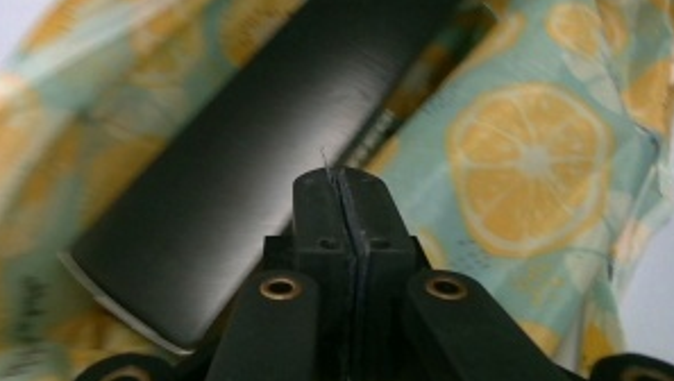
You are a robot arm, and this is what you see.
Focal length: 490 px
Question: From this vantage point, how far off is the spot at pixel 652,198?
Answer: 19.1 centimeters

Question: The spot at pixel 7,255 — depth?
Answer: 13.0 centimeters

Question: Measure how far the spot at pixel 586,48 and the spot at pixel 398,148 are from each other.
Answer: 7.6 centimeters

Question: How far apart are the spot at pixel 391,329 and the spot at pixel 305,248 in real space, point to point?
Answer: 1.9 centimeters

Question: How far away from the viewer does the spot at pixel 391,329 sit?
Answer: 8.1 centimeters

